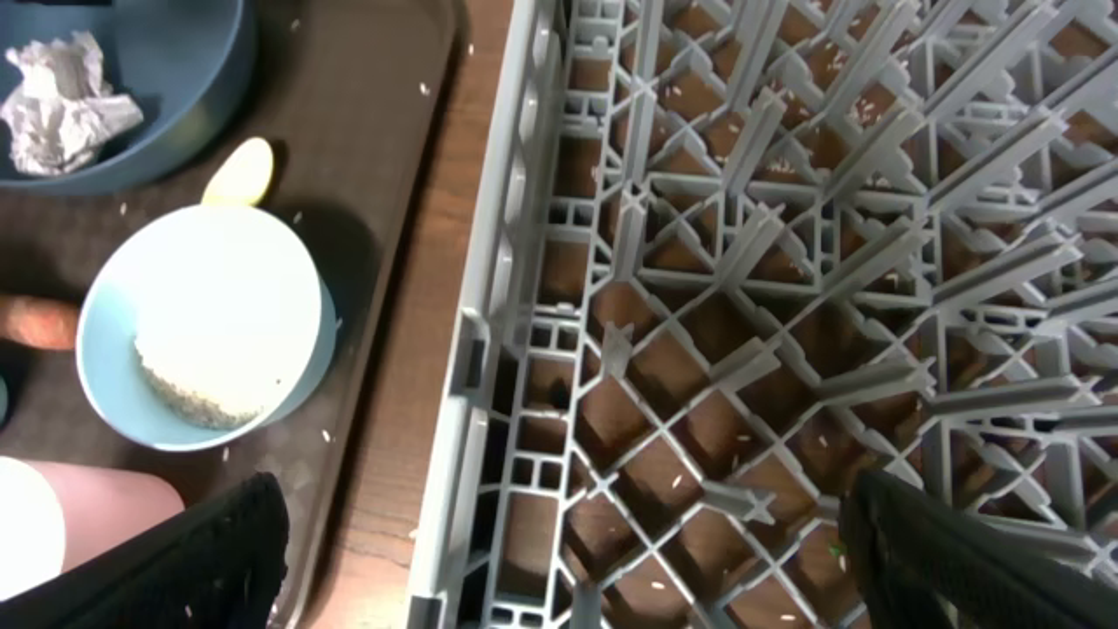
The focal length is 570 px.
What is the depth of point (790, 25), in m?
0.33
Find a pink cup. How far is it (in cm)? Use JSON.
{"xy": [75, 507], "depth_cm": 22.1}
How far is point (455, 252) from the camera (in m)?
0.32
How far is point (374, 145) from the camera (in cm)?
33.6
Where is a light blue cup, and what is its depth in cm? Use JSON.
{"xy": [219, 259], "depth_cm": 29.6}
